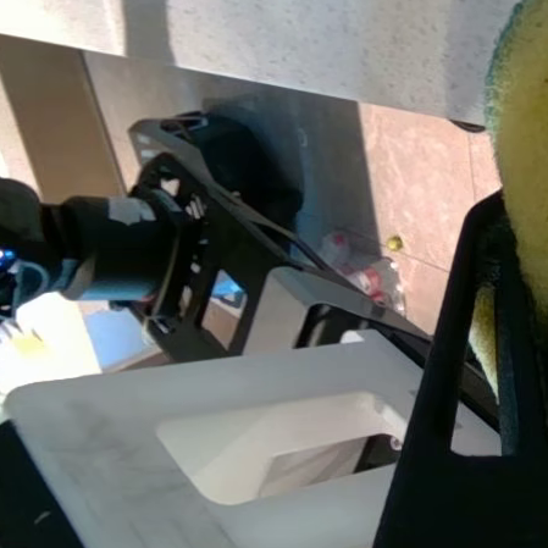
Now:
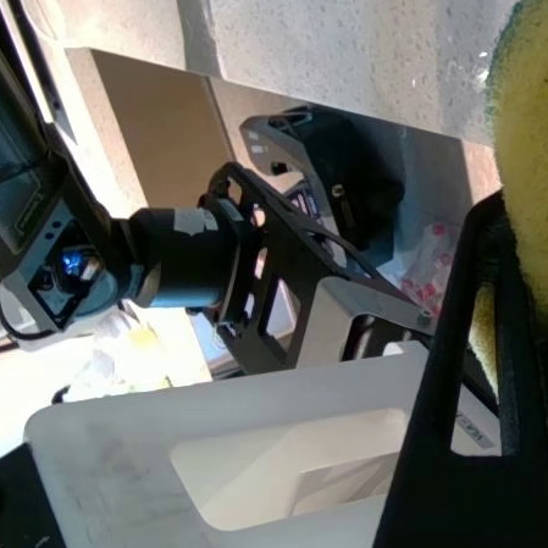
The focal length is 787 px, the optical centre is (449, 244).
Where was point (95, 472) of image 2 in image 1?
[85, 449]
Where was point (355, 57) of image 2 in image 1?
[346, 42]
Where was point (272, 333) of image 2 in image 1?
[208, 327]
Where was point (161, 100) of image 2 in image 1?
[51, 96]
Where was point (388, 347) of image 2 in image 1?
[347, 335]
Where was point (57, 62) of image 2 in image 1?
out of view
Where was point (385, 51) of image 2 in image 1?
[382, 36]
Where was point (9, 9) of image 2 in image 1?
out of view
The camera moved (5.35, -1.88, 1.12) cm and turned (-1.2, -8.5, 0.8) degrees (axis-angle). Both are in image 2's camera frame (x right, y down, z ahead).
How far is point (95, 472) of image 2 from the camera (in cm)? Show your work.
In image 1: (85, 449)
Lens distortion: small
Without the rotation = (85, 449) rotated by (1.2, 8.5, -0.8) degrees = (223, 425)
Shift in x = 223 - 95 = 128 px
Pixels from centre = 223 - 449 = -226 px
Depth = (focal length * move right - pixels from centre * move ahead) / shift = (787 * 5.35 - (-226) * 1.12) / 128 = (4210.45 - (-253.12)) / 128 = 4463.57 / 128 = 34.9 cm
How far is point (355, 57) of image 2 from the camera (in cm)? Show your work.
In image 1: (346, 42)
Lens distortion: small
Without the rotation = (346, 42) rotated by (1.2, 8.5, -0.8) degrees = (460, 27)
Shift in x = 460 - 355 = 105 px
Pixels from centre = 460 - 449 = 11 px
Depth = (focal length * move right - pixels from centre * move ahead) / shift = (787 * 5.35 - 11 * 1.12) / 105 = (4210.45 - 12.32) / 105 = 4198.13 / 105 = 40.0 cm
